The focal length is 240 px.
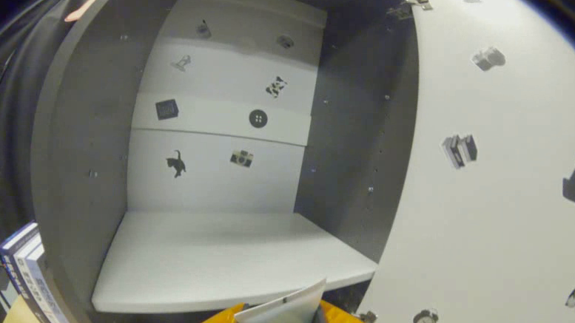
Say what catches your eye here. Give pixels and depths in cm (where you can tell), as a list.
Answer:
- cabinet (78, 157)
- pale shelf (226, 260): 24.0 cm
- hinge (406, 4)

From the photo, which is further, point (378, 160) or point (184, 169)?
point (184, 169)

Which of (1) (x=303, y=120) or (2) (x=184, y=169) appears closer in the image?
(2) (x=184, y=169)

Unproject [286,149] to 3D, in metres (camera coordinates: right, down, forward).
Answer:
(-0.001, -0.029, 0.515)

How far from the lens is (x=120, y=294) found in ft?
0.43

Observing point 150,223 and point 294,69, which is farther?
point 294,69

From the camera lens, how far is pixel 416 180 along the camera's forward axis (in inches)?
10.39

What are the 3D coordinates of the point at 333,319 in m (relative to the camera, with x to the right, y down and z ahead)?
(0.025, 0.091, 0.097)

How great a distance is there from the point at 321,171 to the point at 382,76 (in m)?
0.24

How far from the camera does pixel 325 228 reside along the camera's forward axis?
0.43 m

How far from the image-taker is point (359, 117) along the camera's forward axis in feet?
1.29

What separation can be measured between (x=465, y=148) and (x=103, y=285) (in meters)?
0.38

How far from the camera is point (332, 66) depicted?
1.598 feet

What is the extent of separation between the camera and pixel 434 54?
25.3 cm

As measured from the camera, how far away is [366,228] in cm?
33.3

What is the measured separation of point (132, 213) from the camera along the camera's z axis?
342 mm

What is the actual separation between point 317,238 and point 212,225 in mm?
172

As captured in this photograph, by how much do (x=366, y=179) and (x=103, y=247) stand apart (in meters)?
0.36
